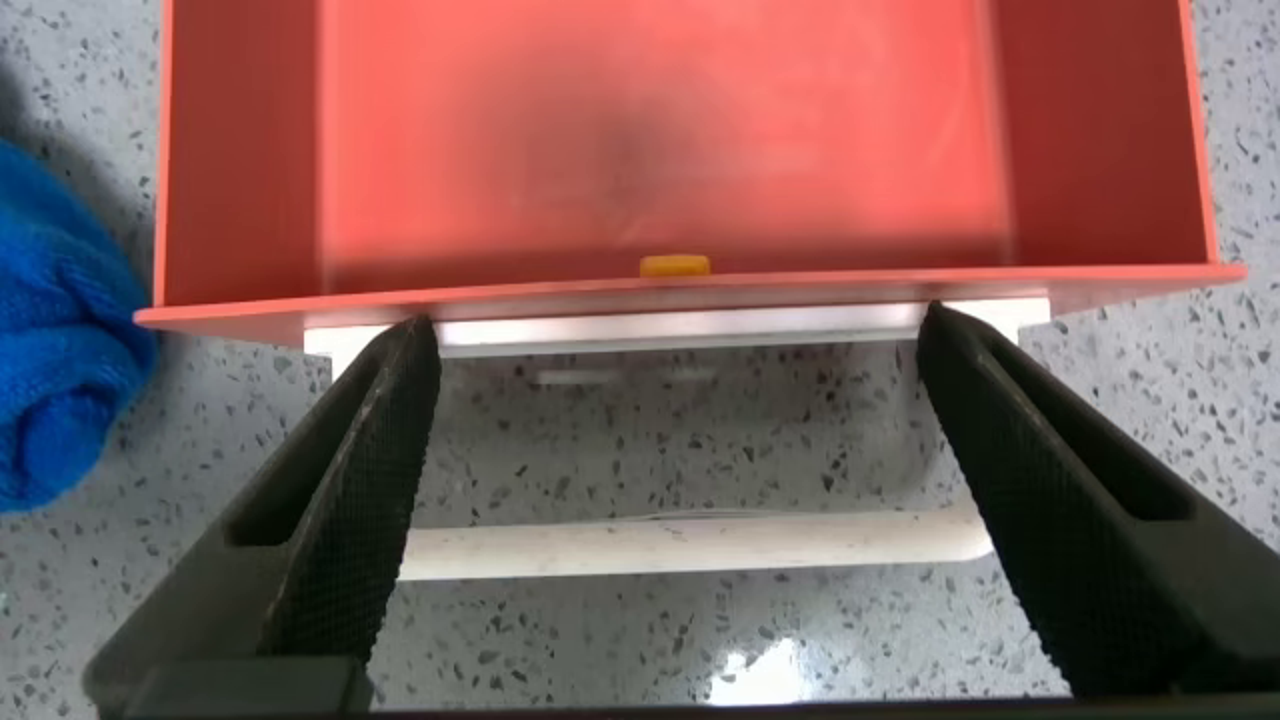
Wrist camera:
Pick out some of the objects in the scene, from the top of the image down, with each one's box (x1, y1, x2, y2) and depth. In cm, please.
1. red plastic bin: [138, 0, 1244, 346]; 17.0 cm
2. blue towel: [0, 142, 156, 512]; 13.6 cm
3. white rod: [304, 298, 1050, 378]; 12.4 cm

